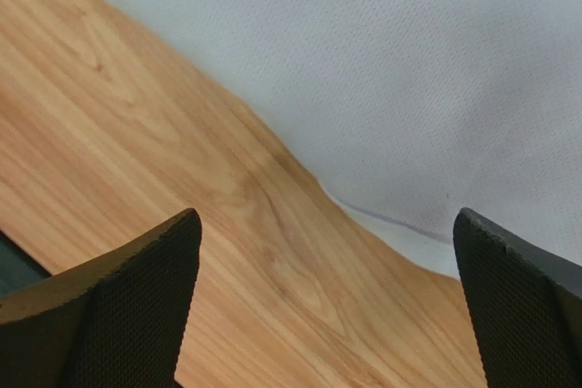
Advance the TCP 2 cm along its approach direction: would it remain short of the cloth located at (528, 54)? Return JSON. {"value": true}
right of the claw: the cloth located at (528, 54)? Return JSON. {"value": true}
